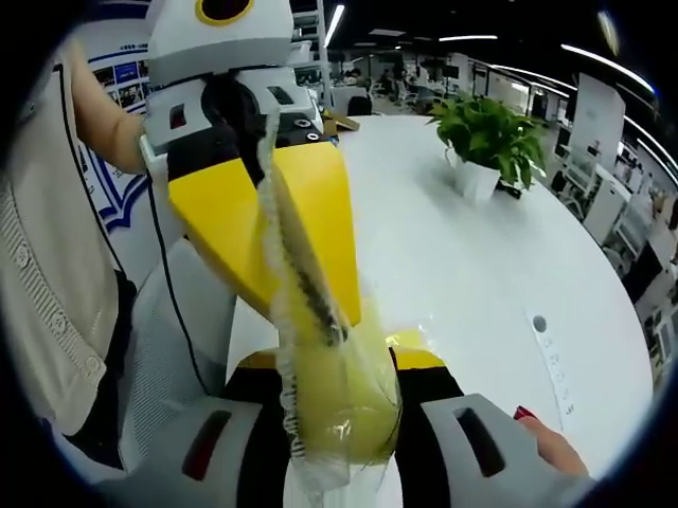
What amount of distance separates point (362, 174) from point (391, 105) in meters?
4.968

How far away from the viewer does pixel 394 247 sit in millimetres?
484

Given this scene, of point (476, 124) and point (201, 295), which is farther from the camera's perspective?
point (476, 124)

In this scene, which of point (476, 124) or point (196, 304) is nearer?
point (196, 304)

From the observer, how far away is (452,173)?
2.400 ft

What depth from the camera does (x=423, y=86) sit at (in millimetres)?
4103

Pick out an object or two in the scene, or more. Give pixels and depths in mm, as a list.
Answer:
- white counter (477, 265): 425 mm

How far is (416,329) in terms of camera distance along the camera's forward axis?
343 millimetres

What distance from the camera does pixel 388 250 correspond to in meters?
0.477

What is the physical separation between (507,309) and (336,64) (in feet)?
19.654

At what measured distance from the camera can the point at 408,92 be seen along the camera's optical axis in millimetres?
4326

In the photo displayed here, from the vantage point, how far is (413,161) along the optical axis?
2.642 ft

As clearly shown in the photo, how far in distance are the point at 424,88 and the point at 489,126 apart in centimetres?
536.7

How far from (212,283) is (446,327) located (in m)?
0.440

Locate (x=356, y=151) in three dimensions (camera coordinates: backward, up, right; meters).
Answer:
(-0.899, 0.424, 0.069)

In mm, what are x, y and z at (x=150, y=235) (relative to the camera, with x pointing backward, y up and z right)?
(-283, 25, -326)

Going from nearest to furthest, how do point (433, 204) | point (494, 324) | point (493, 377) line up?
point (493, 377)
point (494, 324)
point (433, 204)

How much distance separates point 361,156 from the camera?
0.862 meters
